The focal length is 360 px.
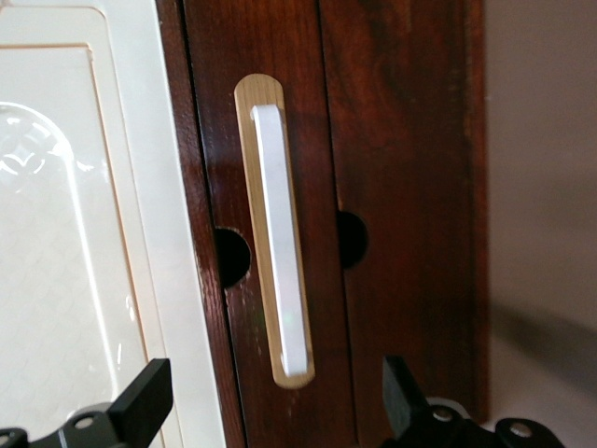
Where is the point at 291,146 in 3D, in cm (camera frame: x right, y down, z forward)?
(-0.6, -5.2, 22.8)

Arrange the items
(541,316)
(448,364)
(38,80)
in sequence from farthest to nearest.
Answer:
1. (448,364)
2. (541,316)
3. (38,80)

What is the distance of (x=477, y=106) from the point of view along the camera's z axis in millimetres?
245

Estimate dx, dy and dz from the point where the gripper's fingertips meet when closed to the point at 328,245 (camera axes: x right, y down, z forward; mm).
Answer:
(31, -42, 79)

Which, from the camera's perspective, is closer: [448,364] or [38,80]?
[38,80]

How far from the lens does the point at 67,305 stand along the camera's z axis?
222 mm

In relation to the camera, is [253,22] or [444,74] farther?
[444,74]

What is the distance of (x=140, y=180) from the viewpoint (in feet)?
0.710

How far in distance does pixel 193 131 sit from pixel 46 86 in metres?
0.082

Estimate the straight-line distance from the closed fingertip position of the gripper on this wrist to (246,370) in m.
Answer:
0.100

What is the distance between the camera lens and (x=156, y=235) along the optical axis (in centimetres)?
22.3

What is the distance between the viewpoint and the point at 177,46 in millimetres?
208

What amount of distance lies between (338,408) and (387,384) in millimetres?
150

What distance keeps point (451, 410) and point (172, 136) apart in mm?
196

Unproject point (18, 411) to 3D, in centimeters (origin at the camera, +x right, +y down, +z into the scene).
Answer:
(-17.9, 11.5, 22.8)

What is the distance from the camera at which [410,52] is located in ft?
0.758

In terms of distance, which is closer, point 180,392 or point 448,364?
point 180,392

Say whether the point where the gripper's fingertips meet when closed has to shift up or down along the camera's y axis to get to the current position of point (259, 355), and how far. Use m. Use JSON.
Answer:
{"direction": "down", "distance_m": 0.034}

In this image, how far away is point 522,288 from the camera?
238 mm

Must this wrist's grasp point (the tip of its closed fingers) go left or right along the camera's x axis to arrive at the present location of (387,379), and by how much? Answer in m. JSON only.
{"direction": "right", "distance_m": 0.045}

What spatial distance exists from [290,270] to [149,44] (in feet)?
0.498

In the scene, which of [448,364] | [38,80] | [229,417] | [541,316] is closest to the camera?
[38,80]

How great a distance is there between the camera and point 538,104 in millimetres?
206

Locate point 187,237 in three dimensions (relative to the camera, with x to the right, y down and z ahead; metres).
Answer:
(-0.072, 0.005, 0.227)

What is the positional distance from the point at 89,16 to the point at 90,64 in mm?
25

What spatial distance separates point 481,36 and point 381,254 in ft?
0.519

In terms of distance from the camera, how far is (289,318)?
214 mm
